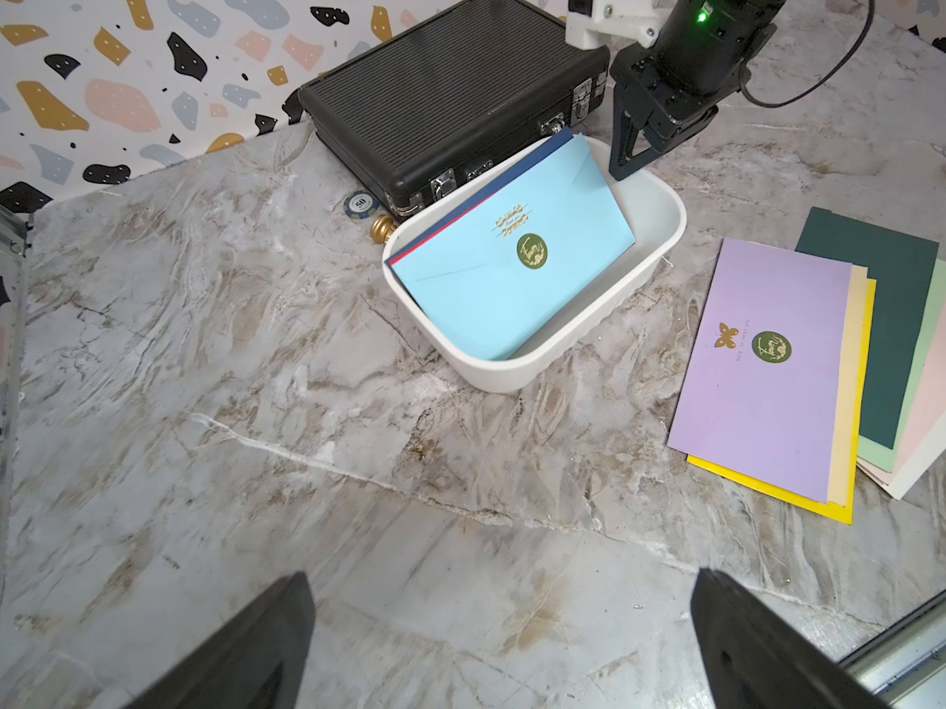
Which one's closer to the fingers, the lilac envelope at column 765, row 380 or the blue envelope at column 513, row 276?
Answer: the blue envelope
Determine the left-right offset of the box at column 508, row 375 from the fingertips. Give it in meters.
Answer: 0.004 metres right
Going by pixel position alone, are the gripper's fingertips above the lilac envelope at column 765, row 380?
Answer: no
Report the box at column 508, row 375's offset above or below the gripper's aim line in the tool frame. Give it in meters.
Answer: 0.054 metres down
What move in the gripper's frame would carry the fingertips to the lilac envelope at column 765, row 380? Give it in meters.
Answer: 0.223 metres right, 0.071 metres down, 0.233 metres forward
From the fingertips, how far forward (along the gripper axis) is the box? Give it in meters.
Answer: 0.207 metres
